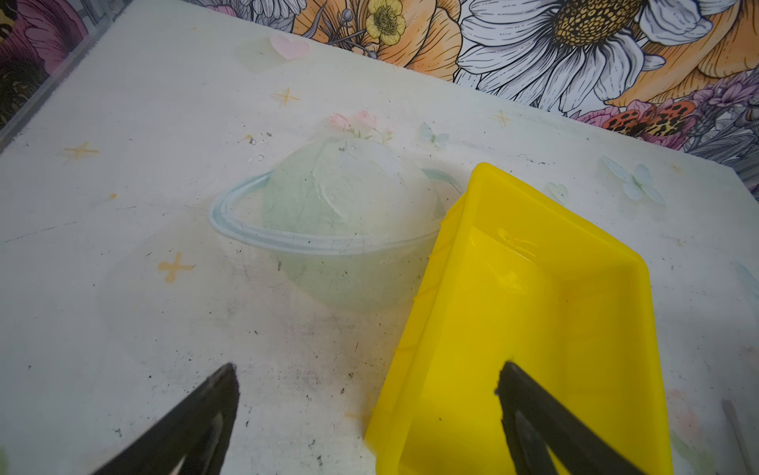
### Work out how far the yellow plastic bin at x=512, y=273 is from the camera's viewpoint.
about 29.2 centimetres

